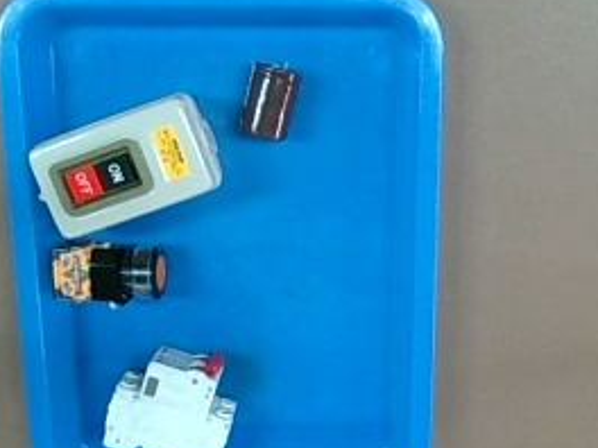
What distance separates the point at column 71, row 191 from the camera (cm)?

About 51.9cm from the camera.

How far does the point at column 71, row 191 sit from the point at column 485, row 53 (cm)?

They're about 26.4cm apart.

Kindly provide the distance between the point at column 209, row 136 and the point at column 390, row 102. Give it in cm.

About 11.5cm.

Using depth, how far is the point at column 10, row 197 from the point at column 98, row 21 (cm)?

The distance is about 12.0cm.

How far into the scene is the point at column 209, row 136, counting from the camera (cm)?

Estimated at 54.3cm.

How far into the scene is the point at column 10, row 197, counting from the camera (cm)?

54.7cm.

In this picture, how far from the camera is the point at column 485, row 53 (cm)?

The camera is 55.0cm from the point at column 485, row 53.

